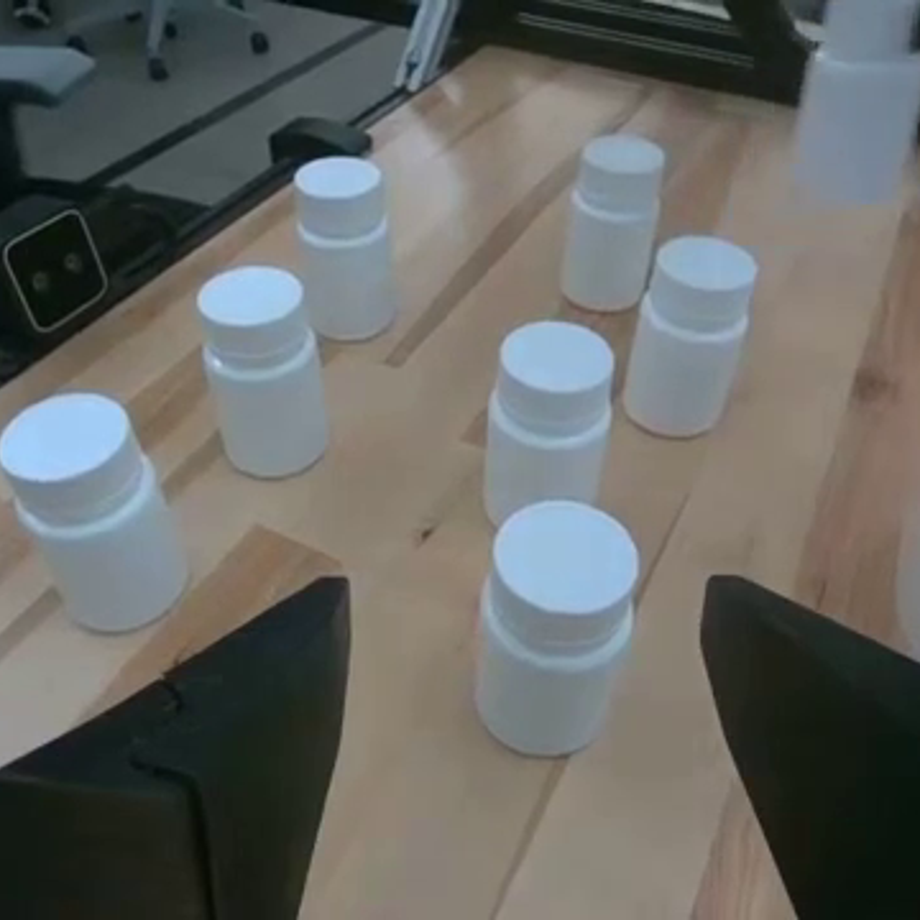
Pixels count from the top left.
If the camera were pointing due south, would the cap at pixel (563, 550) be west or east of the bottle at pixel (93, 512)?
west
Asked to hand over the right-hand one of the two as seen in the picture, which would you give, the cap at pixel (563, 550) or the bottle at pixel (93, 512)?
the cap
